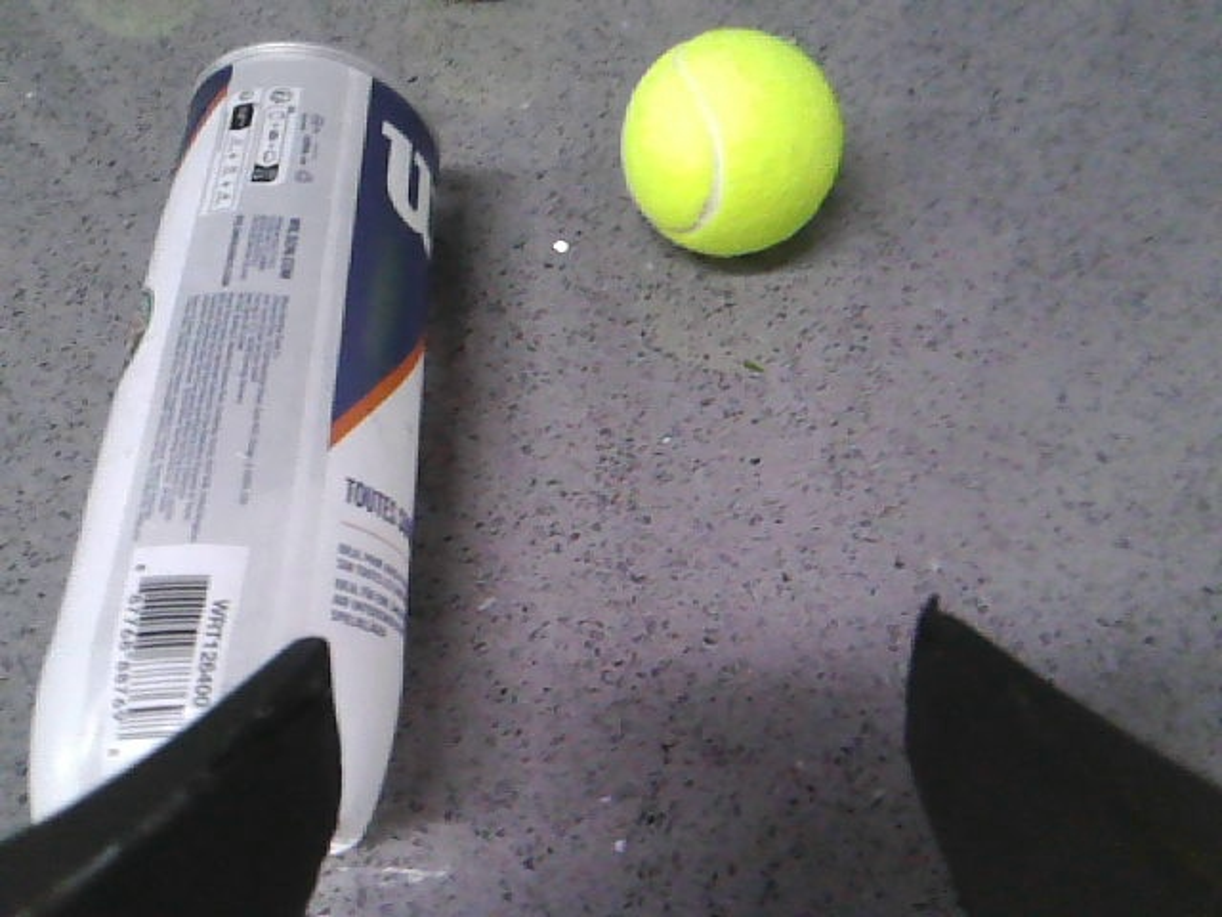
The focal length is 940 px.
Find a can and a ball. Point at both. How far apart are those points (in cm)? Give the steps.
Can: pixel (249, 524), depth ≈ 19.7 cm
Ball: pixel (732, 142), depth ≈ 26.2 cm
Gap across the image ≈ 14.8 cm
Depth gap = 26.2 − 19.7 = 6.5 cm
Total distance = √(gap across the image² + depth gap²) = √(14.8² + 6.5²) = 16.2 cm
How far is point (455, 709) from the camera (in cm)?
24.3
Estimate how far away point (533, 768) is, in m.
0.23
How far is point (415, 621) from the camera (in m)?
0.26
